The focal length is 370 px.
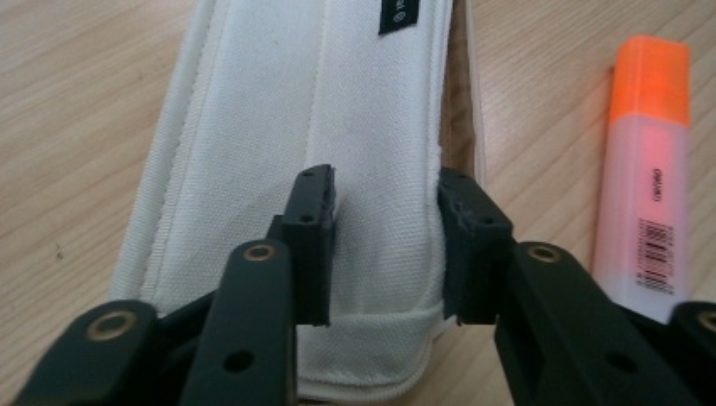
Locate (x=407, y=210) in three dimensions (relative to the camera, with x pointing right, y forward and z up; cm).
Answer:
(1.3, 9.6, -0.2)

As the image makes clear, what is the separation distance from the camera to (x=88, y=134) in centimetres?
14.9

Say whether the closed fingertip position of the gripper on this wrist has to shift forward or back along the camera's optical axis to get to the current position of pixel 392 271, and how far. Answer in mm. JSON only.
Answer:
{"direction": "back", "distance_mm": 17}

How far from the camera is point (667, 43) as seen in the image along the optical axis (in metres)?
0.147

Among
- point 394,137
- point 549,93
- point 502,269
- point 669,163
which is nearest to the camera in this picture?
point 502,269

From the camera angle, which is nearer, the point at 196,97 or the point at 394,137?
the point at 394,137

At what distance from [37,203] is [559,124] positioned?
8.16 inches

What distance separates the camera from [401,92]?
110mm

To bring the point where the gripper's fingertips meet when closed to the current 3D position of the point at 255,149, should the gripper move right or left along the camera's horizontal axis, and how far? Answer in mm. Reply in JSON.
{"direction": "left", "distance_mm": 45}

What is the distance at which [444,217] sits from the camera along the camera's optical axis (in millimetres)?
91

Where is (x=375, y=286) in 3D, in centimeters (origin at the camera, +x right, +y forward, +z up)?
(0.5, 9.6, -2.2)

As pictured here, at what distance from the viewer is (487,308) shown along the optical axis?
7.9 centimetres

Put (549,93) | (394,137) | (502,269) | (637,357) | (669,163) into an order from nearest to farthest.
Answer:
(637,357)
(502,269)
(394,137)
(669,163)
(549,93)

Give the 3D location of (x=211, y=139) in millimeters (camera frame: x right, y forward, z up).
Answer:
(-49, 123, 21)

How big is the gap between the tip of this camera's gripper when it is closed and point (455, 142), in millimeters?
47

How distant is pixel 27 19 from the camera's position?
17.1 cm

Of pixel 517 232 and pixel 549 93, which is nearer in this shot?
pixel 517 232

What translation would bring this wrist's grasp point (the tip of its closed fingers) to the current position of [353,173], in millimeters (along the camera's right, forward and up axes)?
(-11, 1, 11)

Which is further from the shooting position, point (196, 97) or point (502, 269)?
point (196, 97)

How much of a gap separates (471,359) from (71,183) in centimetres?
16.0

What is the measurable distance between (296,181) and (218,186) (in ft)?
0.117

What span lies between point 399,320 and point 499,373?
0.047 metres

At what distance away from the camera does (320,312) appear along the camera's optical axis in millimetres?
81

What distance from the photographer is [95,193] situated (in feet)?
0.456

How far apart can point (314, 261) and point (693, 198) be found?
5.89 inches

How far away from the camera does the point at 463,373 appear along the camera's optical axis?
0.116 meters

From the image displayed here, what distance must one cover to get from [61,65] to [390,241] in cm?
17.0
